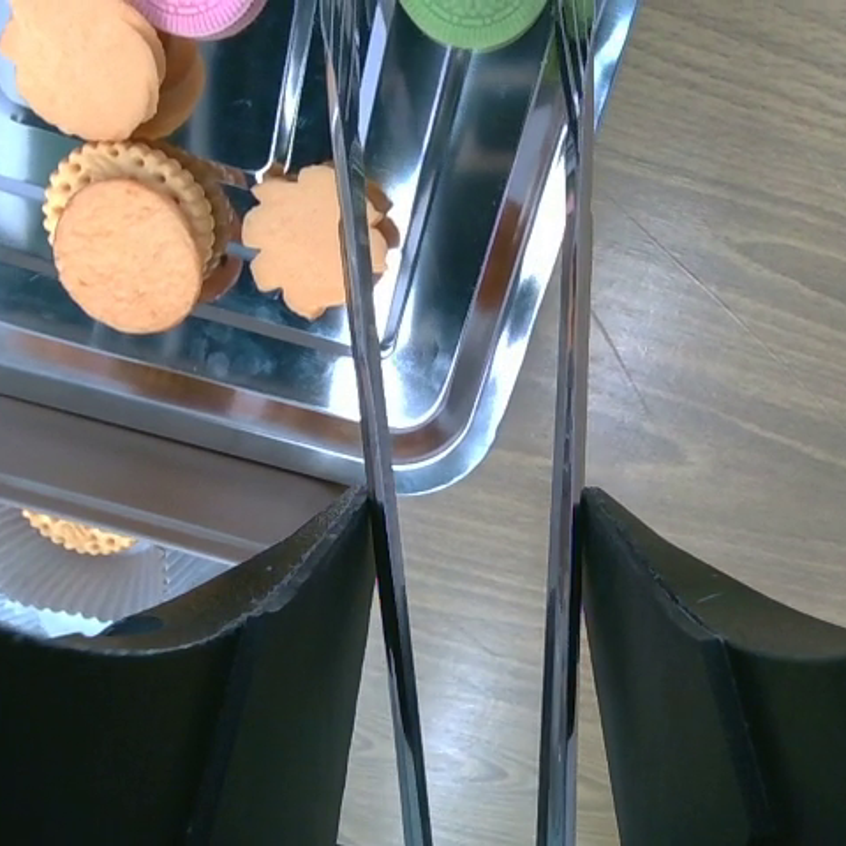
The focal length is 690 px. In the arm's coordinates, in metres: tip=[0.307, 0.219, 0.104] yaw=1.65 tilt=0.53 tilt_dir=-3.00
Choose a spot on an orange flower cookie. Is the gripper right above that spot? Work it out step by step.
Orange flower cookie: pixel (89, 57)
Where the gripper would land: (482, 394)
Offset right in the image ~ -0.103 m
Offset up in the image ~ 0.097 m
Image right, in the arm's axes = (cos(yaw), sin(yaw)) = (cos(1.65), sin(1.65)) = (-0.079, 0.997)
Image up, in the arm's axes = (-sin(yaw), cos(yaw)) = (-0.997, -0.079)
Move = offset right * image right + offset up * image up = -0.103 * (-0.079, 0.997) + 0.097 * (-0.997, -0.079) = (-0.089, -0.110) m
Goal = tip + move = (0.307, 0.219) + (-0.089, -0.110) = (0.218, 0.109) m
Distance to move = sqrt((-0.089)**2 + (-0.110)**2) = 0.141 m
Lined up (within 0.02 m)? 0.141 >= 0.02, so no
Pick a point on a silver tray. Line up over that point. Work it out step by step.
Silver tray: pixel (249, 379)
Where the gripper would land: (482, 394)
Offset right in the image ~ -0.079 m
Offset up in the image ~ 0.002 m
Image right, in the arm's axes = (cos(yaw), sin(yaw)) = (cos(1.65), sin(1.65)) = (-0.079, 0.997)
Image up, in the arm's axes = (-sin(yaw), cos(yaw)) = (-0.997, -0.079)
Move = offset right * image right + offset up * image up = -0.079 * (-0.079, 0.997) + 0.002 * (-0.997, -0.079) = (0.004, -0.079) m
Goal = tip + move = (0.307, 0.219) + (0.004, -0.079) = (0.311, 0.140) m
Distance to move = sqrt(0.004**2 + (-0.079)**2) = 0.079 m
Lined up before moving (within 0.02 m)? 0.079 >= 0.02, so no
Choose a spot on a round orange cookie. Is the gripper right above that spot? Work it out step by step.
Round orange cookie: pixel (127, 263)
Where the gripper would land: (482, 394)
Offset right in the image ~ -0.102 m
Offset up in the image ~ 0.044 m
Image right, in the arm's axes = (cos(yaw), sin(yaw)) = (cos(1.65), sin(1.65)) = (-0.079, 0.997)
Image up, in the arm's axes = (-sin(yaw), cos(yaw)) = (-0.997, -0.079)
Move = offset right * image right + offset up * image up = -0.102 * (-0.079, 0.997) + 0.044 * (-0.997, -0.079) = (-0.036, -0.105) m
Goal = tip + move = (0.307, 0.219) + (-0.036, -0.105) = (0.271, 0.114) m
Distance to move = sqrt((-0.036)**2 + (-0.105)**2) = 0.111 m
Lined up (within 0.02 m)? 0.111 >= 0.02, so no
